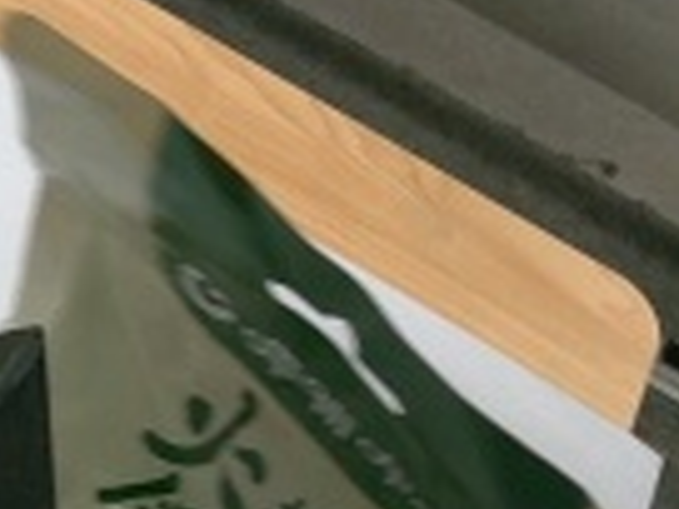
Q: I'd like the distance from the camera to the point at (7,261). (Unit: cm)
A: 32.6
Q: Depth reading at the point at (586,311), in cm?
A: 42.3
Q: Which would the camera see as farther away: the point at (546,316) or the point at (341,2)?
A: point at (341,2)
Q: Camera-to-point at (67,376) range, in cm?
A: 19.5
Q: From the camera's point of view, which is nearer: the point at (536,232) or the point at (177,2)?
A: point at (536,232)
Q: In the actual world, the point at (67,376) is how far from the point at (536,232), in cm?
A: 27.8
